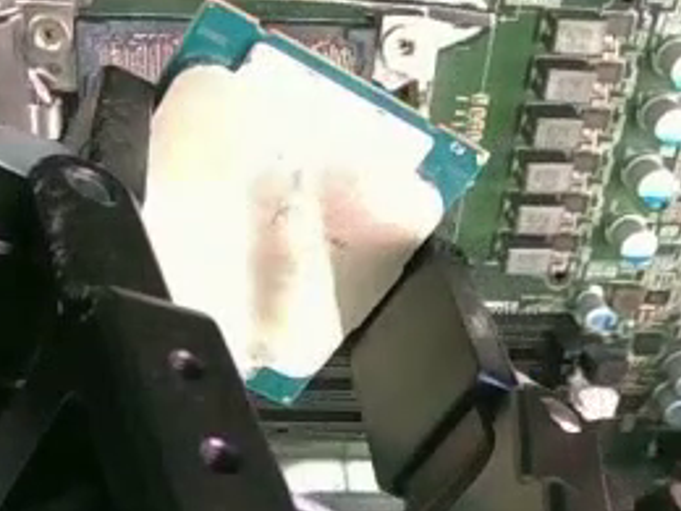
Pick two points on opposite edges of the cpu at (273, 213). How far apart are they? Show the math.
Real size ≈ 4.1 cm
Opposite edges: (151, 140), (391, 284)
Apparent size = √((391 - 151)² + (284 - 140)²) = 280 px
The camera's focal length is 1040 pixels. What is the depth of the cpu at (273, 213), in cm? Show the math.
Distance = focal length × real size / apparent size = 1040 × 4.1 / 280 = 15.2 cm
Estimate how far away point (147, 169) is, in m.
0.132
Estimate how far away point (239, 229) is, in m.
0.145
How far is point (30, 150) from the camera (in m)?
0.127
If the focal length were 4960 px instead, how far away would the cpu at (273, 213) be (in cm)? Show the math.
Distance = focal length × real size / apparent size = 4960 × 4.1 / 280 = 72.6 cm
